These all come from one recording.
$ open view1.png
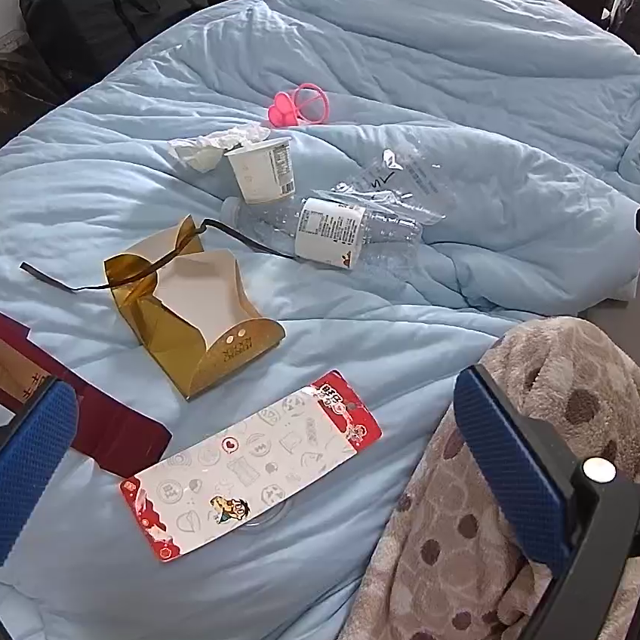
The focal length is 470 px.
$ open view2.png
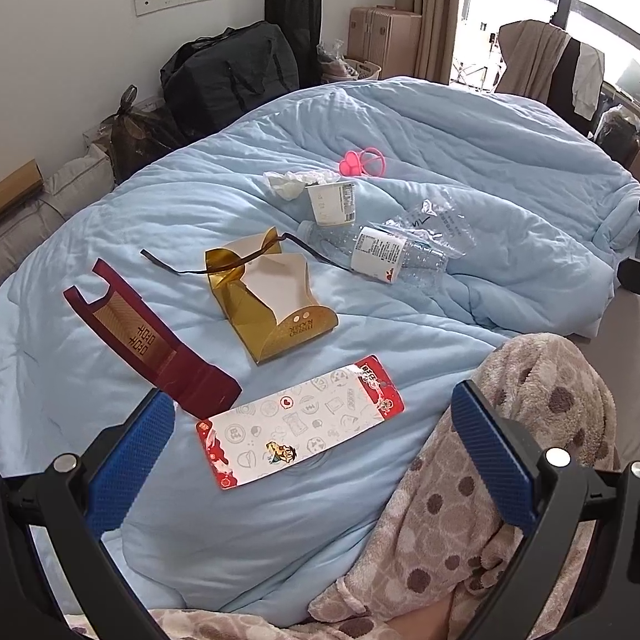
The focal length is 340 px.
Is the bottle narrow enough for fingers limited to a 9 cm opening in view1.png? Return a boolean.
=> true
